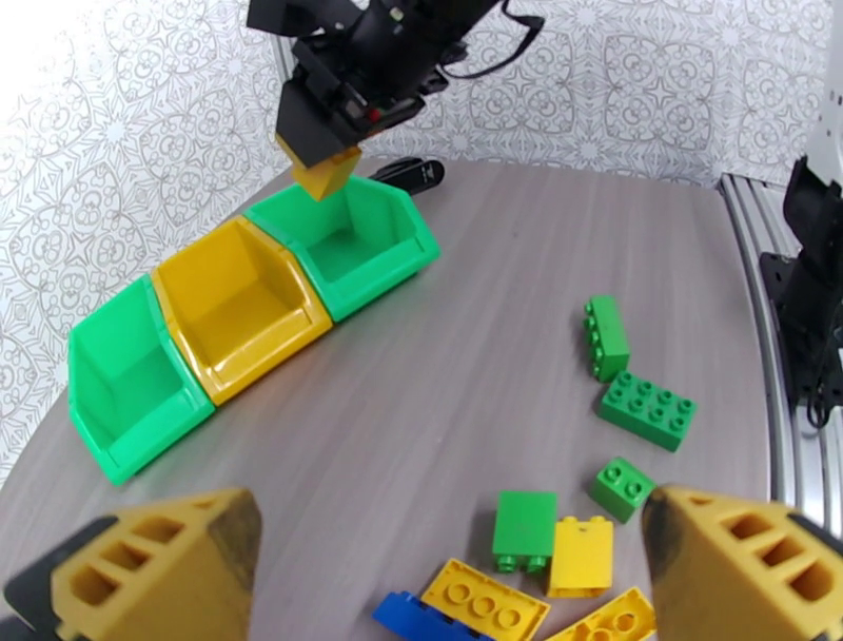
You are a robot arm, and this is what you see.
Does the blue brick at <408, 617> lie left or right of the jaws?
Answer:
The answer is left.
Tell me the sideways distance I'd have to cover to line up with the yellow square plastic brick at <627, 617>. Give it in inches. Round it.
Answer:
About 4 in right.
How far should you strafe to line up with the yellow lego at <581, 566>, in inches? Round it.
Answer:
About 3 in right, I think.
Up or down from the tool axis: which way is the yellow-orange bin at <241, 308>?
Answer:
Move the gripper down.
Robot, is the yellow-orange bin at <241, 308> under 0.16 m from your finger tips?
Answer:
No
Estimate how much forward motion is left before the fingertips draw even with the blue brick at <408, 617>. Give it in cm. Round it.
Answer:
About 3 cm along the axis.
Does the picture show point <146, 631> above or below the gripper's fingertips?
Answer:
Point <146, 631> appears below the gripper's fingertips in the picture.
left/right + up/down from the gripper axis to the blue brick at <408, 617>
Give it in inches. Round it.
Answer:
Go 1 in left and 5 in down.
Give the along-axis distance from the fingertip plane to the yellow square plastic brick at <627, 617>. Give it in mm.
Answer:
15 mm more.
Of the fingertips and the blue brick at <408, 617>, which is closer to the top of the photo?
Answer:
The fingertips are nearer the top of the photo than the blue brick at <408, 617>.
